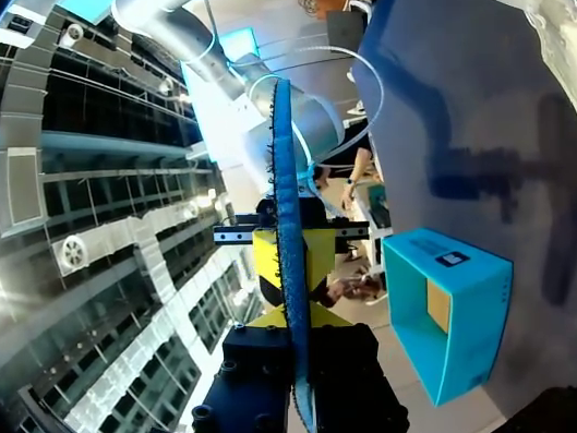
- Please report how much more distance separates the camera from point <137, 100> than from point <439, 43>.
- 4.07 m more distance.
- How far off is point <379, 277> from whoever took this picture?
- That's 2.00 m.
- Please report the distance between the lens and point <157, 384>.
- I'd estimate 3.19 m.
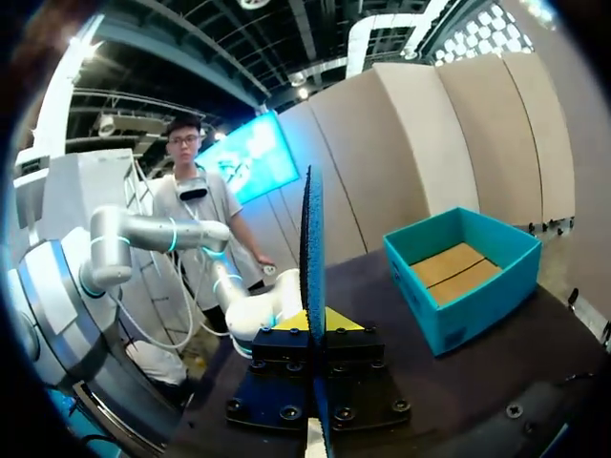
- Please report how much more distance separates the camera from point <218, 269> than from the teal box near <468, 276>.
- 0.13 m more distance.
- How far off is point <440, 215> from whoever took this picture?
- That's 0.57 m.
- Please report the distance between the lens and point <417, 385>.
- I'd estimate 0.26 m.
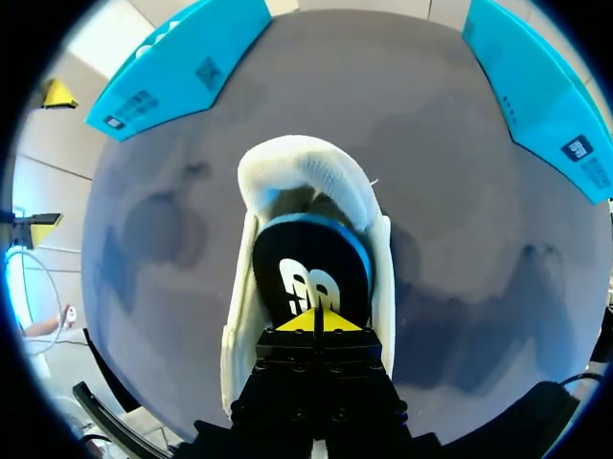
- How far off is point <162, 160> from whoever took this picture?
- That's 0.22 m.
- Please report the distance between the lens and point <368, 113>.
- I'd estimate 0.18 m.
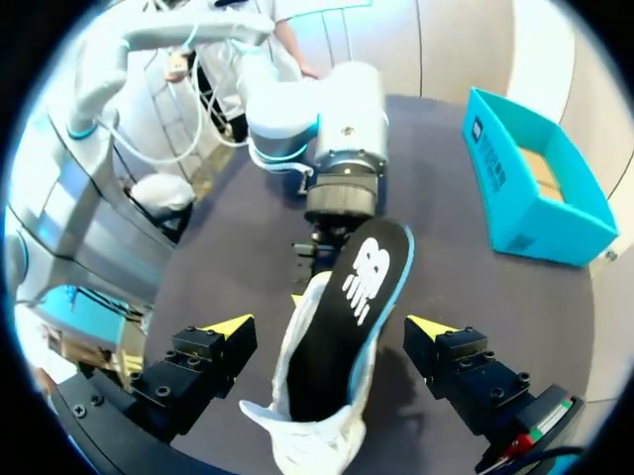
- How far off is the insole near <362, 287> from whoever took this picture?
- That's 0.15 m.
- Please report the distance between the lens and point <425, 133>.
- I'd estimate 0.43 m.
